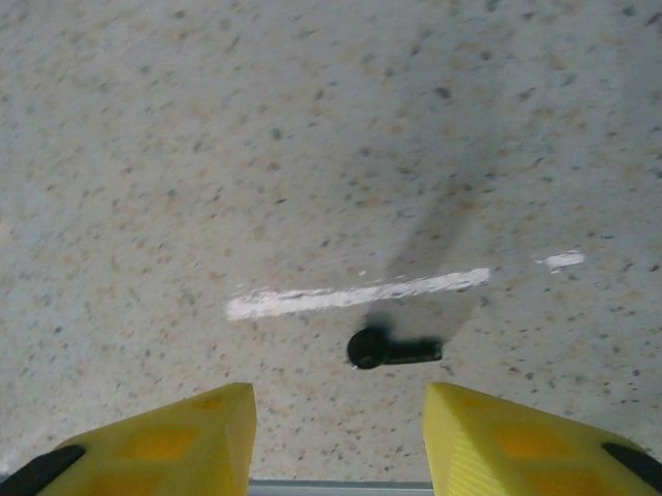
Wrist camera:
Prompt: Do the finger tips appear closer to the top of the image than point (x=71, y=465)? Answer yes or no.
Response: yes

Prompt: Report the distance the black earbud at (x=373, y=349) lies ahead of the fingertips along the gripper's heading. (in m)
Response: 0.043 m

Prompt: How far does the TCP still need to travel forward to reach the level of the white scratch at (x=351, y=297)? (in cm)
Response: 5.3 cm

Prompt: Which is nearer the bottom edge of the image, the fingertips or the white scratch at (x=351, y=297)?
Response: the fingertips

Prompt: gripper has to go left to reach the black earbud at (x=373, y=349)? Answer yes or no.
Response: no

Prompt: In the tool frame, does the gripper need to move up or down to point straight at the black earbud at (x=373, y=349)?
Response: down

